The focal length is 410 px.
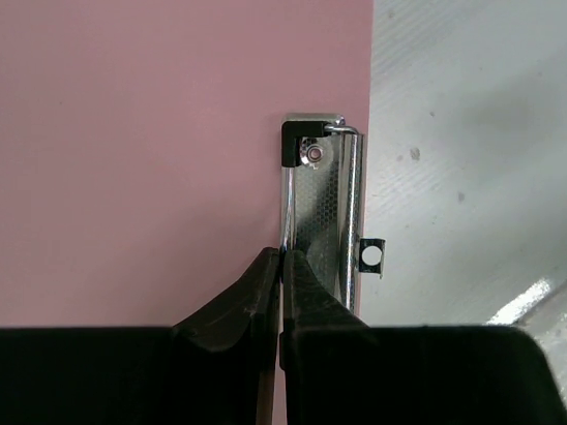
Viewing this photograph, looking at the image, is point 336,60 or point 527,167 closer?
point 336,60

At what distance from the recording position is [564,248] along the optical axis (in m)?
0.29

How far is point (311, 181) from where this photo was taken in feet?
0.46

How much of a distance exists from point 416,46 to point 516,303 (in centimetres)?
20.2

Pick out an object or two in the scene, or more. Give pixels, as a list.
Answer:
- pink clipboard (120, 115)

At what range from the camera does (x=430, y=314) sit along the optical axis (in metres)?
0.28

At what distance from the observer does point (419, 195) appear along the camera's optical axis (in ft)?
0.85

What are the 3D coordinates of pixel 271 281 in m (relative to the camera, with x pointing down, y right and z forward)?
(0.019, -0.003, 0.114)

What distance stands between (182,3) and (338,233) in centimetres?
9.4

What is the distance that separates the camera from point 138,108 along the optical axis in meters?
0.14

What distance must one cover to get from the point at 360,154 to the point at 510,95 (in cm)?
17.6

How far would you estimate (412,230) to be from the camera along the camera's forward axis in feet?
0.87

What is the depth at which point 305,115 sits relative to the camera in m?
0.14

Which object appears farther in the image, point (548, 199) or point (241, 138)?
point (548, 199)

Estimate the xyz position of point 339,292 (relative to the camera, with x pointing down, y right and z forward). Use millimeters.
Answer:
(29, 20, 145)

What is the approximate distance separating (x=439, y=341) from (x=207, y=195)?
126 mm

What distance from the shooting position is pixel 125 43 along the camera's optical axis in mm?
139

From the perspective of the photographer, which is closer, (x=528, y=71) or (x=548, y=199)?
(x=528, y=71)
